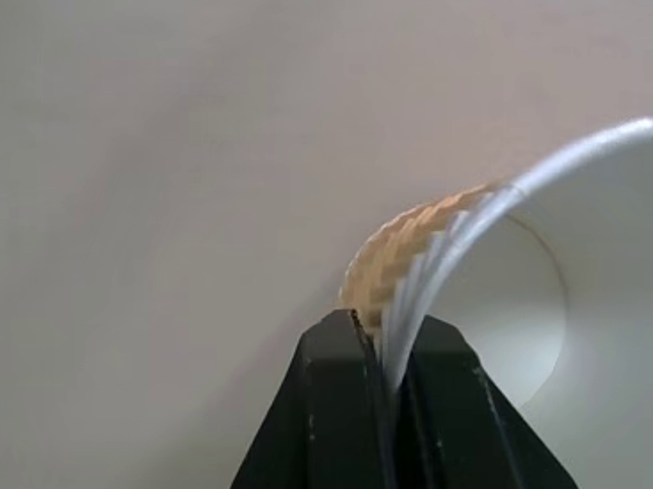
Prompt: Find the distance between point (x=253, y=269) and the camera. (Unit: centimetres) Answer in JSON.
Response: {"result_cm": 17.2}

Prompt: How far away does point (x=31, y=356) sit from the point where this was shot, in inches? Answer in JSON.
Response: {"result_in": 6.6}

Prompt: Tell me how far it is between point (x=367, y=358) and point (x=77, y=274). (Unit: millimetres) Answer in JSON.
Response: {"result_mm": 111}

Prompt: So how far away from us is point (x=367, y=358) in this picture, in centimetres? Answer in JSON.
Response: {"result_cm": 7.5}

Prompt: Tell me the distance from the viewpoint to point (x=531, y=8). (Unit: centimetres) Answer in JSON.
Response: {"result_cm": 17.2}

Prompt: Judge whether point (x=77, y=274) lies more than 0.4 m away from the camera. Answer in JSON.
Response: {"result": false}

